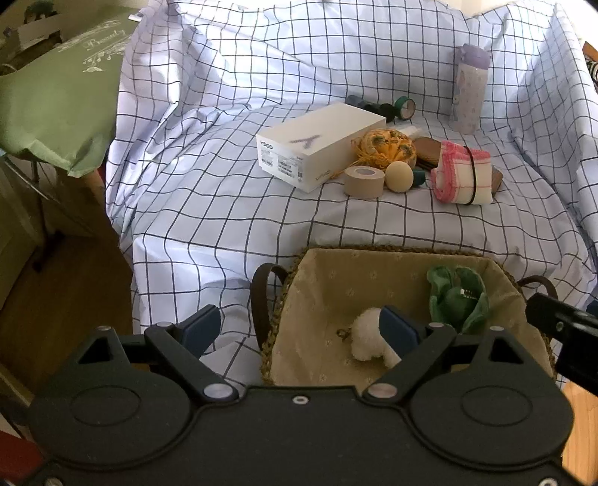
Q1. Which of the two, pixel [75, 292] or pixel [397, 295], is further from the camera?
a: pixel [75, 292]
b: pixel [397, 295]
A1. a

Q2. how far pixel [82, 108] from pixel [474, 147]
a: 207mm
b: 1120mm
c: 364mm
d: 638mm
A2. d

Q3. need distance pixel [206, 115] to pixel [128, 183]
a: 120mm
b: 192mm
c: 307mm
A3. b

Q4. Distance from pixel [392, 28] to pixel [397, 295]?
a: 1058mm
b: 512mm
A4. b

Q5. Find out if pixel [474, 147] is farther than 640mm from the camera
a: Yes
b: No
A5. b

